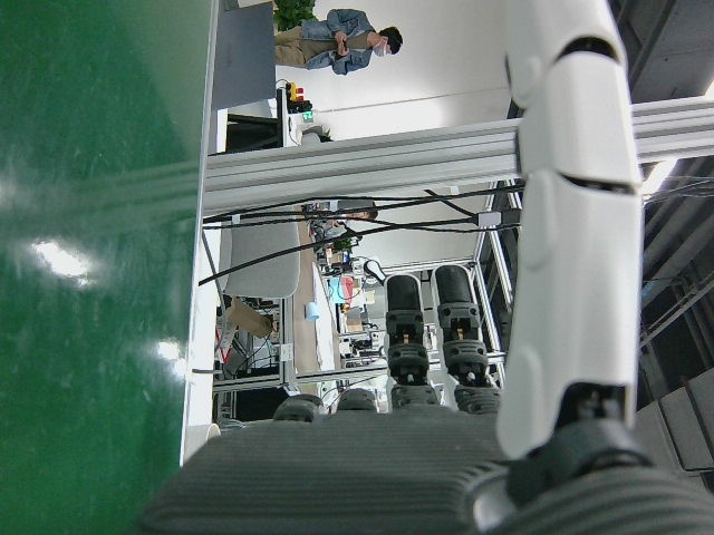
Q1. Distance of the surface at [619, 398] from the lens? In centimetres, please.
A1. Roughly 6.7 centimetres from the viewpoint.

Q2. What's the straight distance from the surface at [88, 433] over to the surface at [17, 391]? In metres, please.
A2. It comes to 0.042 metres.

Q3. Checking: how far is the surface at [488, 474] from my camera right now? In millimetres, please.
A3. 79 millimetres.

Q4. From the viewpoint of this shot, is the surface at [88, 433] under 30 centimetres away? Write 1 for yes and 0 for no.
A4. 1

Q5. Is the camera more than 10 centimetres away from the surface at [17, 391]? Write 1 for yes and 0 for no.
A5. 1

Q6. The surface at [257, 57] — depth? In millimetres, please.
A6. 1199 millimetres from the camera.

